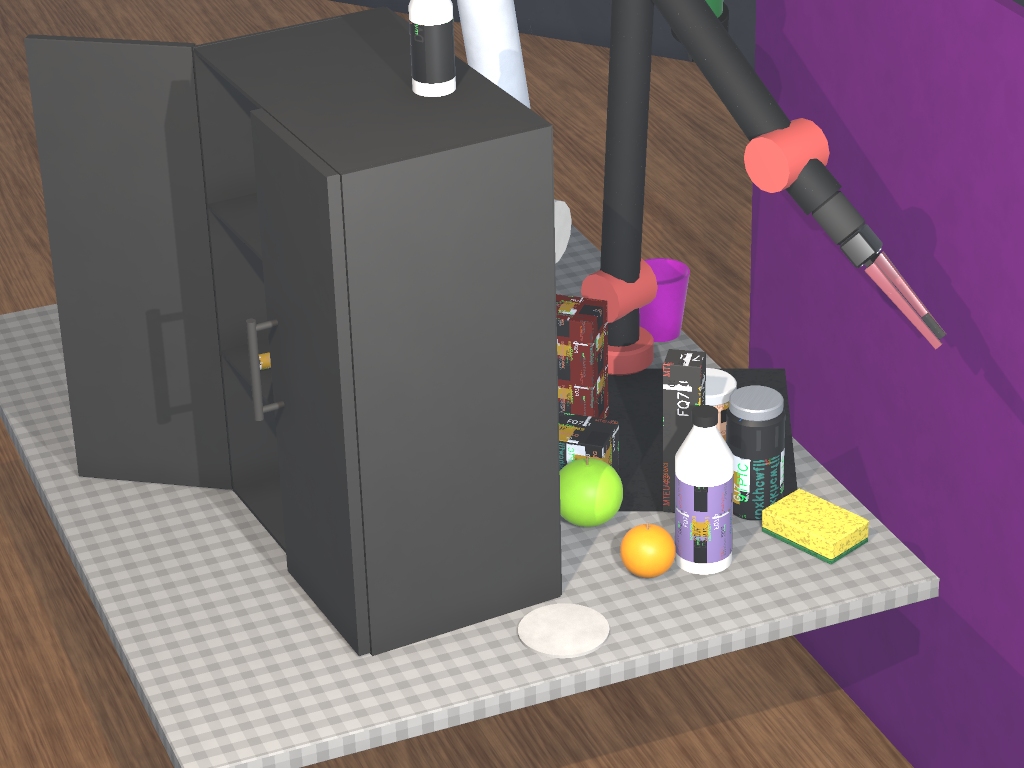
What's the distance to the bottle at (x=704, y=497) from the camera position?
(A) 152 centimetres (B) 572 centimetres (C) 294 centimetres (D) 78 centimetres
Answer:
C
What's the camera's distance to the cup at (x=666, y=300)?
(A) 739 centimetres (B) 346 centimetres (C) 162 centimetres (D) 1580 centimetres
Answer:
B
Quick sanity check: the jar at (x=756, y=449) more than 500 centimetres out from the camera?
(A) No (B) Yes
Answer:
A
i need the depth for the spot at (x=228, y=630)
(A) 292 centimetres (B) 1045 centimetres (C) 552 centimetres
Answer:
A
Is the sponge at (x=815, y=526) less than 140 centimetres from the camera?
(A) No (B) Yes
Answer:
A
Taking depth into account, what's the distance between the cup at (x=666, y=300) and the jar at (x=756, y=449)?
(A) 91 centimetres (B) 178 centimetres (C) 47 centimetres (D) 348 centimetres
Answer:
C
